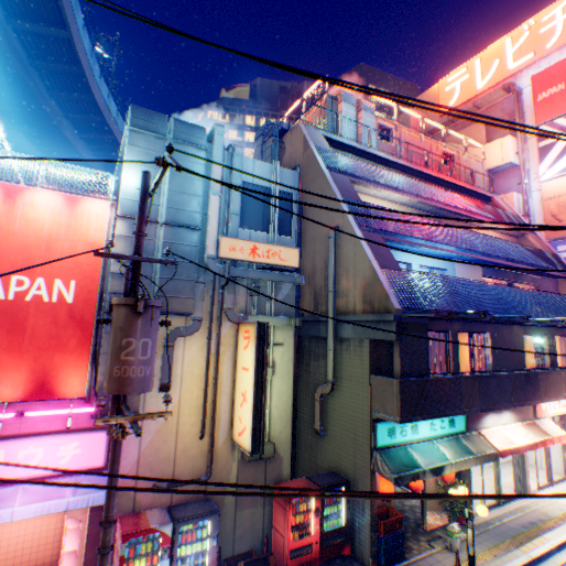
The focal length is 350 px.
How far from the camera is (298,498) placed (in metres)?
10.7

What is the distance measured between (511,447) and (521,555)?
321 cm

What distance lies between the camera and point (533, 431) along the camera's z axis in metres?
14.6

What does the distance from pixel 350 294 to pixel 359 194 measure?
23.5 ft

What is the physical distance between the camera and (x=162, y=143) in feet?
32.8

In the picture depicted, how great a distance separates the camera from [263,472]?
436 inches

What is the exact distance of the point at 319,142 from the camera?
1673 cm

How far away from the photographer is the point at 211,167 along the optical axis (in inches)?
433

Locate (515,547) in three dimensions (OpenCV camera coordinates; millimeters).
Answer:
(7544, 8528, 11612)

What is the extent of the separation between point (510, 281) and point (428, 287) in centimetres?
1054

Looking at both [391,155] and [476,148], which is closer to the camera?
[391,155]

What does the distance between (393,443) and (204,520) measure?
588 cm

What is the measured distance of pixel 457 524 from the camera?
38.2 feet

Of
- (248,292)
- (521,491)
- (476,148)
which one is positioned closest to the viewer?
(248,292)

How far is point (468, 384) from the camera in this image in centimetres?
1173

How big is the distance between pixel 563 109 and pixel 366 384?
27398 millimetres

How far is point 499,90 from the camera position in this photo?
27.6 metres

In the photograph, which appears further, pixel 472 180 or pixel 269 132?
pixel 472 180

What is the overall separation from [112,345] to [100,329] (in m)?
3.44

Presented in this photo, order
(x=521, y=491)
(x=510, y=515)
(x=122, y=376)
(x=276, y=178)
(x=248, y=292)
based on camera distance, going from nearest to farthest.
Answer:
1. (x=122, y=376)
2. (x=248, y=292)
3. (x=276, y=178)
4. (x=510, y=515)
5. (x=521, y=491)

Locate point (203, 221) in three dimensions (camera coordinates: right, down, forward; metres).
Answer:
(-2.42, -1.89, 10.70)

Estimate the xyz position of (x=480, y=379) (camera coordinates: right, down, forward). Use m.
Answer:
(6.79, 3.27, 12.07)

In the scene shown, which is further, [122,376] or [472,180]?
[472,180]
